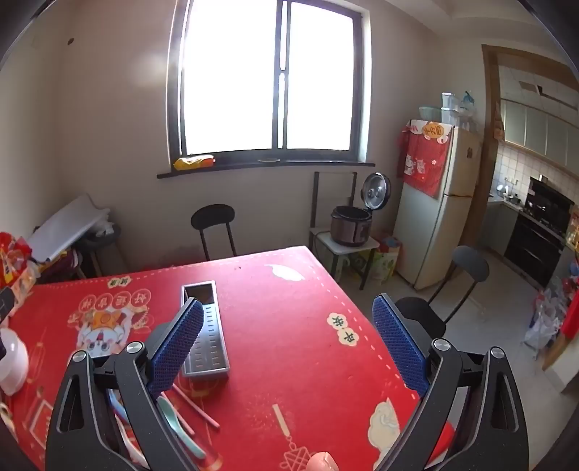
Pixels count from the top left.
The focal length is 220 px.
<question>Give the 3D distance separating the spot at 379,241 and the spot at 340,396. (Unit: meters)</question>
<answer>Approximately 1.63 m</answer>
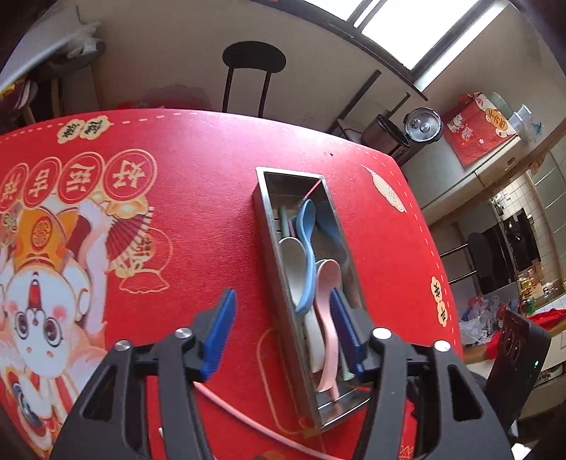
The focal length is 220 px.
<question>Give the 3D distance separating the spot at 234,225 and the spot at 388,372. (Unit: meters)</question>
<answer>Approximately 0.21 m</answer>
